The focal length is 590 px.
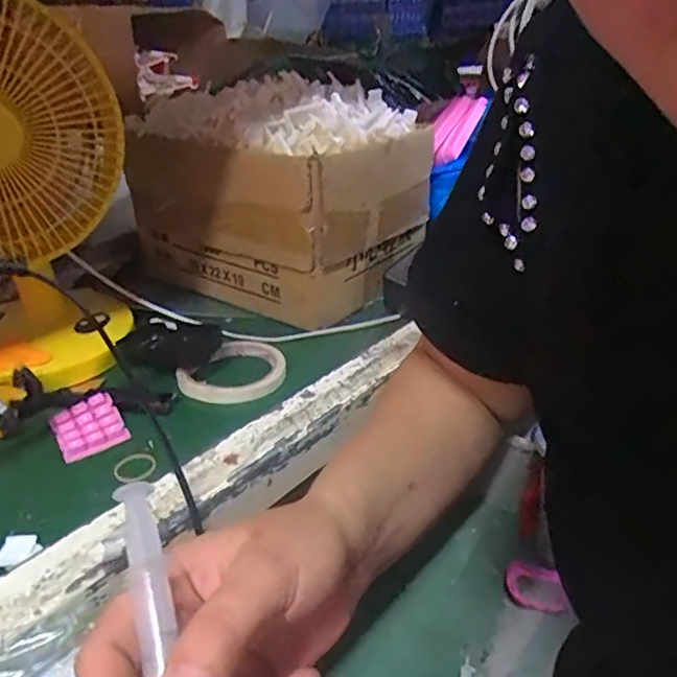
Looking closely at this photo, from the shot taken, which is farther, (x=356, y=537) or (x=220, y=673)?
(x=356, y=537)

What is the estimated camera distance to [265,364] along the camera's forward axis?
1.870ft

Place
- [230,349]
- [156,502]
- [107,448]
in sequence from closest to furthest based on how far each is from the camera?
[156,502], [107,448], [230,349]

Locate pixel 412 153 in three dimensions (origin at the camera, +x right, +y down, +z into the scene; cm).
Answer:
(8.2, -20.5, 65.8)

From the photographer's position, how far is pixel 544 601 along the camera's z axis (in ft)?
3.697

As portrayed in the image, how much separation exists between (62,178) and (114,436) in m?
0.231

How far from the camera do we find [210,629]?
197 mm

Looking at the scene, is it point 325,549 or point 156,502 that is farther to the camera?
point 156,502

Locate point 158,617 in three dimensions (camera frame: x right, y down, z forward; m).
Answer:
(-0.063, 0.098, 0.208)

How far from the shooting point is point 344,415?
496 millimetres

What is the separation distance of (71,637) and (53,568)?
5.0 centimetres

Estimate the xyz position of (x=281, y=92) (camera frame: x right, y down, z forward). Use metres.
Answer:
(-0.061, -0.262, 0.633)

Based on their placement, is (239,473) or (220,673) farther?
(239,473)

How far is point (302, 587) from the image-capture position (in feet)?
0.740

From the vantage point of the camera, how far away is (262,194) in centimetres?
59.7

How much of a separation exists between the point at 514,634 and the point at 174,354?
0.858 m

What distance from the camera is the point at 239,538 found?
9.49 inches

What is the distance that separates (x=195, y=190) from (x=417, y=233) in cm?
26.8

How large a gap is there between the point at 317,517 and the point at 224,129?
46.6 cm

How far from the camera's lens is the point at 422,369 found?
42.3 cm

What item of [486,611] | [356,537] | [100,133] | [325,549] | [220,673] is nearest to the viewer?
[220,673]

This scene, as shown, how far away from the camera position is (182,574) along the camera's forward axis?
0.760ft

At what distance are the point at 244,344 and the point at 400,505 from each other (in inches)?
12.40
